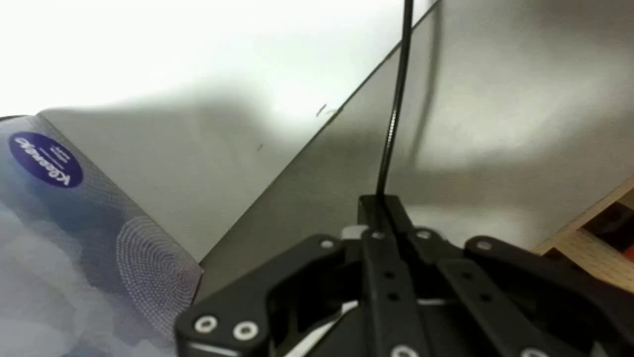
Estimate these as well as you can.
What's the distance from my viewpoint to the surface at (605,183) in centimetres? No need to be exact. Format: JSON
=> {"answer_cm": 21}
Can you tell if the surface at (180,77) is closer to the camera than the surface at (455,235)? Format: JSON
=> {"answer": true}
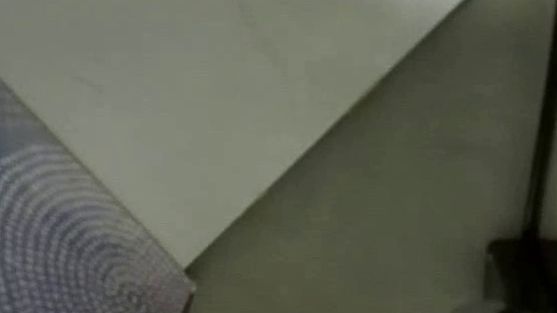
What's the distance from my viewpoint to the surface at (115,244) in centimetres? No need to be exact. Format: JSON
=> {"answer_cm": 17}
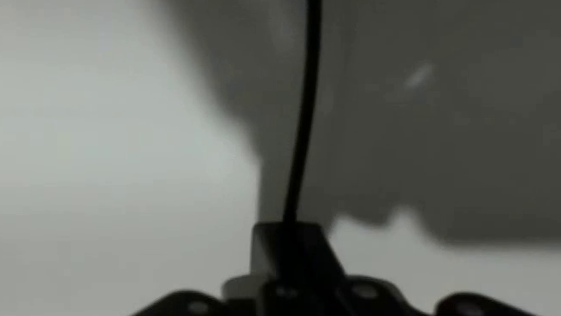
What's the distance from my viewpoint to the surface at (528,250) in centimetres? No need to be exact. Format: JSON
=> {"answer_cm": 17}
